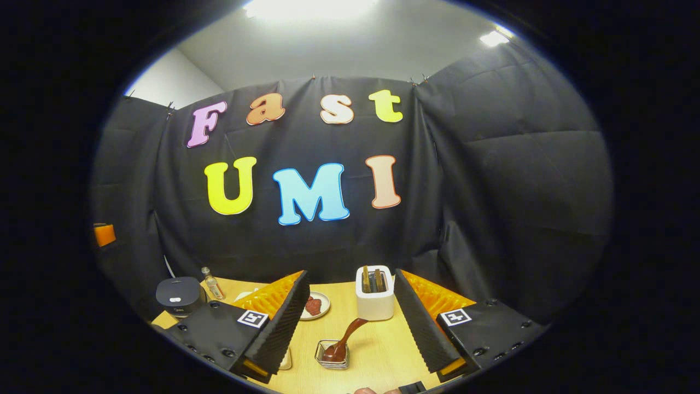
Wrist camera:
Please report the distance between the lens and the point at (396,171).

91.4 cm

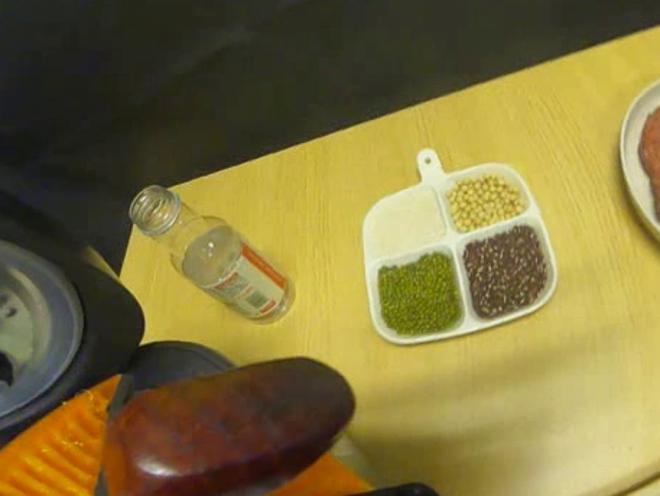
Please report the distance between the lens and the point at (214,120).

51.1 cm

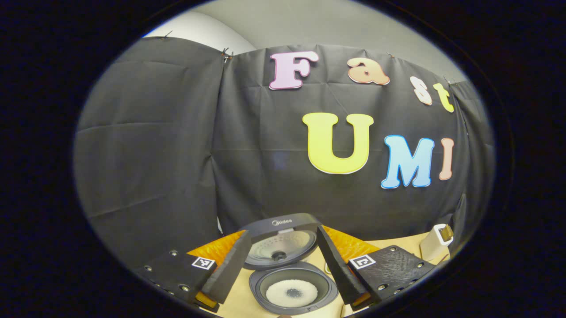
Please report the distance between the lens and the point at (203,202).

68.3 cm

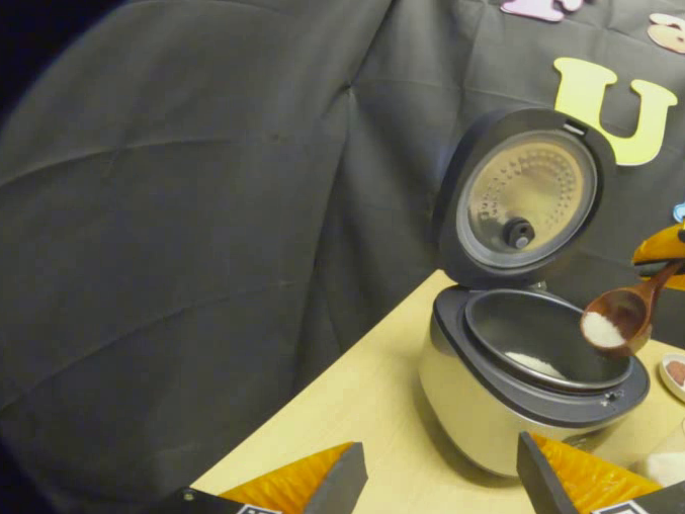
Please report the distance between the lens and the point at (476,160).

30.0 cm

